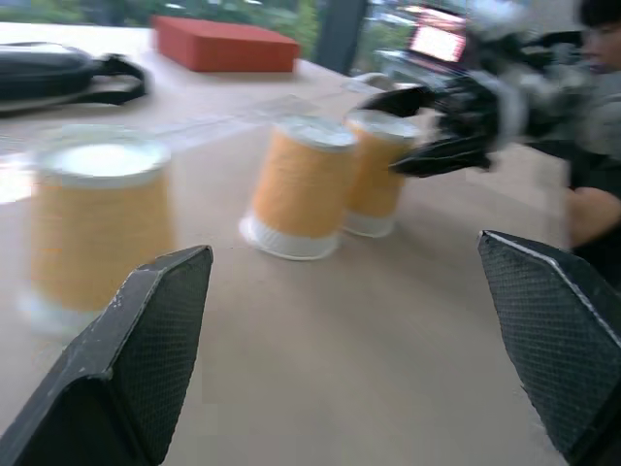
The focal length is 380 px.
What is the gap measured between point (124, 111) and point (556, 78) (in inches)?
16.06

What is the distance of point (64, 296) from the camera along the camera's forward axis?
0.177 metres

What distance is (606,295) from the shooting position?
0.204ft

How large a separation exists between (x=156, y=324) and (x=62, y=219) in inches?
4.63

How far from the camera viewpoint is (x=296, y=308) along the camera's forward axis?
227 millimetres

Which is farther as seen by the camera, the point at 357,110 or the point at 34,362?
the point at 357,110

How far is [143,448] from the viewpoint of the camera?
0.203 feet

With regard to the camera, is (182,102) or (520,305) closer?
(520,305)

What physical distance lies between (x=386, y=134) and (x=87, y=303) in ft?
0.702

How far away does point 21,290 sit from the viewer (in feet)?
0.626

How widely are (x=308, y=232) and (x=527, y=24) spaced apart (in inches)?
8.92

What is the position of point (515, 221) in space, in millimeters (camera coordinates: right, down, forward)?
(215, -14, 402)

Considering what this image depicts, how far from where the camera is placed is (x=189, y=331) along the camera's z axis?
0.083 meters

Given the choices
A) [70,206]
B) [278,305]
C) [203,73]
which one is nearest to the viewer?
[70,206]

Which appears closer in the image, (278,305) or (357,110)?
(278,305)

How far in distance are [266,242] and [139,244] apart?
3.97 inches

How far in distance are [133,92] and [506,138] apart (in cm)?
39.3

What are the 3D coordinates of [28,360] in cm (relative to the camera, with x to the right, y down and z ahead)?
(-12.0, 5.3, 16.2)

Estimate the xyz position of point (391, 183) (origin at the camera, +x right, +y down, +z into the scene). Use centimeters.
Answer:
(6.2, -4.0, 29.7)

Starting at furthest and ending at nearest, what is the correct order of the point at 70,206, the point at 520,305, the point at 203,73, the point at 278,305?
the point at 203,73
the point at 278,305
the point at 70,206
the point at 520,305

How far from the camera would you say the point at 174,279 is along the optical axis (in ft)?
0.248

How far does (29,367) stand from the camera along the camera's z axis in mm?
160

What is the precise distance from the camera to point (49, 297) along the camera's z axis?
7.00 inches
